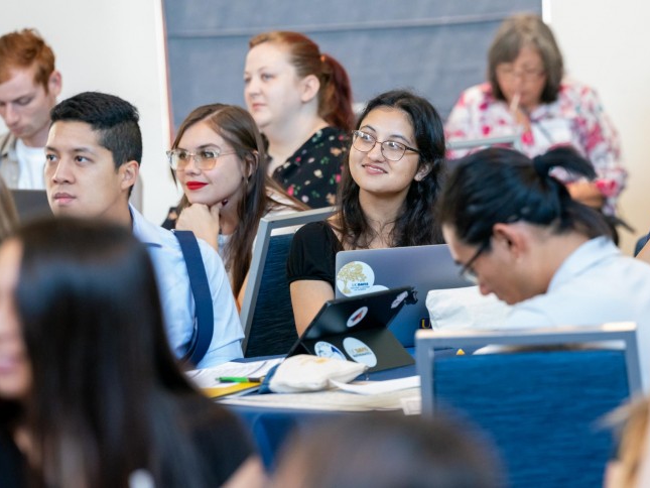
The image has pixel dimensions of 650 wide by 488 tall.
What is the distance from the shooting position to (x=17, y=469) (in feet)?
9.22

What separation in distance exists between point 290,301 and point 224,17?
4895mm

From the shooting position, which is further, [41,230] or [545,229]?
[545,229]

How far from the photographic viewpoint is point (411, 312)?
560cm

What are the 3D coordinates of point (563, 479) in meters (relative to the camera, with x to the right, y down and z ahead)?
(0.37, 0.36, 3.32)

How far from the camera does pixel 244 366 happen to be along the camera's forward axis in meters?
5.12

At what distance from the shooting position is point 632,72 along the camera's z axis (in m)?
11.0

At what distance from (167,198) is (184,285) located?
19.9 ft

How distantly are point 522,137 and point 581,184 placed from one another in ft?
1.09

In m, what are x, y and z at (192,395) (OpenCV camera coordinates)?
(-0.17, 0.20, 2.77)

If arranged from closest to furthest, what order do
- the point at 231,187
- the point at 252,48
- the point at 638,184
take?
1. the point at 231,187
2. the point at 252,48
3. the point at 638,184

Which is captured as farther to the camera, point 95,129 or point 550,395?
point 95,129

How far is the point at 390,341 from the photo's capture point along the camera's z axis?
17.0ft

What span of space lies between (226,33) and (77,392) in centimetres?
905

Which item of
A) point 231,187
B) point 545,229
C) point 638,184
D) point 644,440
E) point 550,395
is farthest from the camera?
point 638,184

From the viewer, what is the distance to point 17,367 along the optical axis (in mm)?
2627

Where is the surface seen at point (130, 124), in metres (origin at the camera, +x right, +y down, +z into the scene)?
(-0.58, -0.36, 6.41)

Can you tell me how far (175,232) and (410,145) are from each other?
1.07 m

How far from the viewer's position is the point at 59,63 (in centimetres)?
1171

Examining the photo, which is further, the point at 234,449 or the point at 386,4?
the point at 386,4

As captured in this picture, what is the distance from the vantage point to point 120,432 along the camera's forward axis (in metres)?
2.57

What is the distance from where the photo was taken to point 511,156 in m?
4.09

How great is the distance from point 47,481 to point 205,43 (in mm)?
9039
